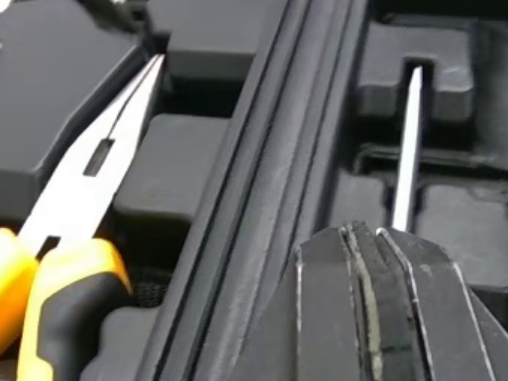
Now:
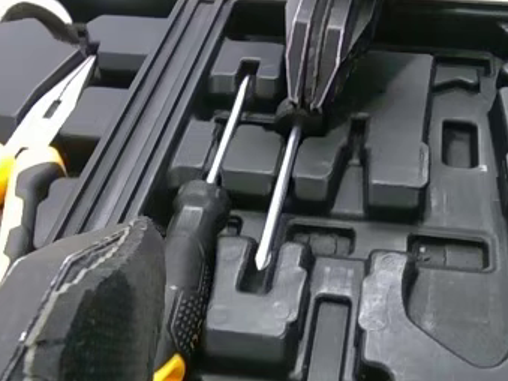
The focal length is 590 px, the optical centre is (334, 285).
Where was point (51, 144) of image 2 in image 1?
[101, 233]
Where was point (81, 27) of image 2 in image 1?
[138, 6]
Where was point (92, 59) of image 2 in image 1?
[158, 61]
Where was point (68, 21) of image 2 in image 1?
out of view
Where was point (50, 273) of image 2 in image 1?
out of view
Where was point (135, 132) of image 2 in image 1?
[249, 207]
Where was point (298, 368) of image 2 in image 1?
out of view
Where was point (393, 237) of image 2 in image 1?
out of view
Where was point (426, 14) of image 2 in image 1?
out of view
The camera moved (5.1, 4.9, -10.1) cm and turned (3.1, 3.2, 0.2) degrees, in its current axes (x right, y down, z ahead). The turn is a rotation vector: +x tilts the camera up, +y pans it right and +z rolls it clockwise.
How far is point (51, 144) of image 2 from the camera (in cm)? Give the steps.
Match in image 1: (101, 233)
Lens distortion: small
Corrected for the turn = (101, 233) rotated by (-3.1, -3.2, -0.2) degrees = (63, 265)
Parallax in y = 265 - 144 = 121 px
Pixels from centre = 265 - 285 = -20 px
Depth = (focal length * move down - pixels from centre * move ahead) / parallax = (590 * 4.9 - (-20) * (-10.1)) / 121 = (2891 - 202) / 121 = 2689 / 121 = 22.2 cm
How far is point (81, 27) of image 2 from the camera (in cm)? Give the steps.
Match in image 1: (138, 6)
Lens distortion: small
Corrected for the turn = (138, 6) rotated by (-3.1, -3.2, -0.2) degrees = (105, 40)
Parallax in x = 105 - 81 = 24 px
Pixels from centre = 105 - 334 = -229 px
Depth = (focal length * move right - pixels from centre * move ahead) / parallax = (590 * 5.1 - (-229) * (-10.1)) / 24 = (3009 - 2312.9) / 24 = 696.1 / 24 = 29.0 cm
